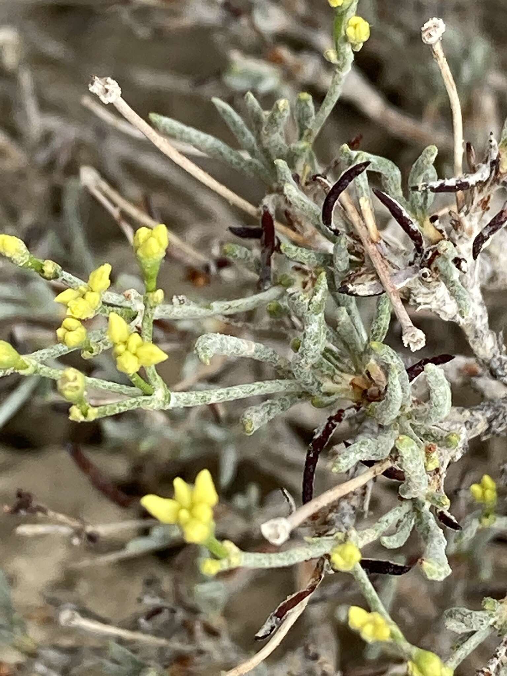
Input: What's the end-to-end length of the pale woody twig near 176,157?
Output: Roughly 2.8 cm
Input: From the camera, how far is the green stem near 331,92?
Output: Roughly 13.0 cm
Input: Can you tell how far the yellow flower bud near 161,508 is from the camera?
Output: Roughly 10.0 cm
Input: Which one is more distant from the lens: the yellow flower cluster near 187,507 or the pale woody twig near 176,157?
Output: The pale woody twig
